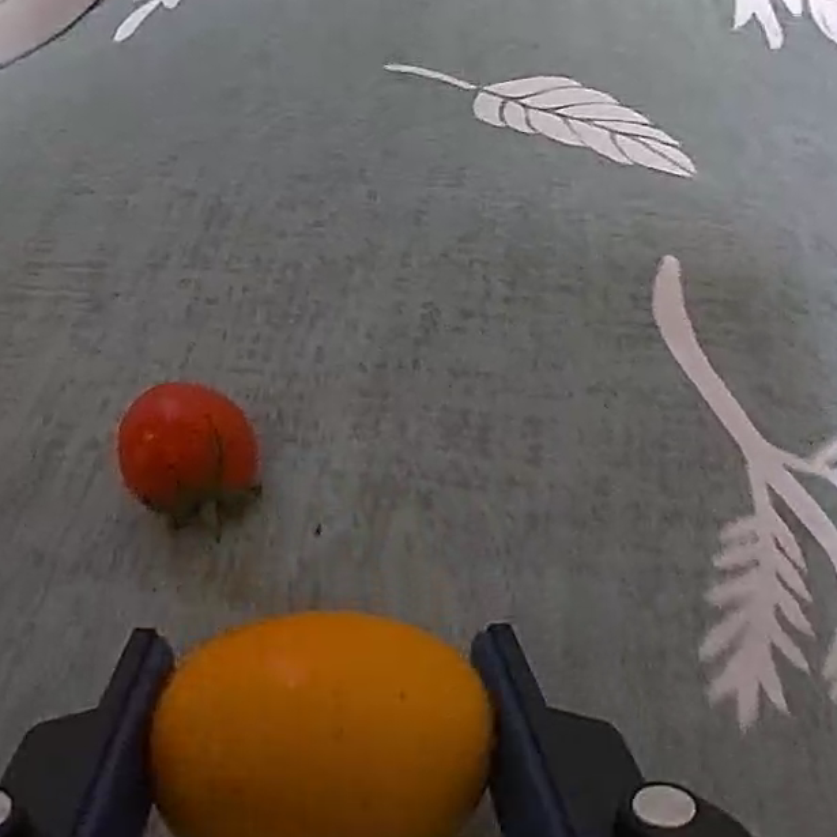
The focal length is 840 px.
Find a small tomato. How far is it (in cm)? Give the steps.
Position in the image: (188, 447)
Opposite edges: (120, 473), (250, 422)
Apparent span = √((250 − 120)² + (473 − 422)²) = 140 px
True span ≈ 2.7 cm
Depth = focal length × true span ÷ apparent span = 840 × 2.7 ÷ 140 = 16.2 cm
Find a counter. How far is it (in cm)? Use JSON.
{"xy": [466, 298], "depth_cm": 19.0}
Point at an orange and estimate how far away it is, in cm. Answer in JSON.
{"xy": [324, 753], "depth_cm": 9.0}
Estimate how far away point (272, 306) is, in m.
0.197
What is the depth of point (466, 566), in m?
0.148
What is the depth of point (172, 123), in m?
0.263
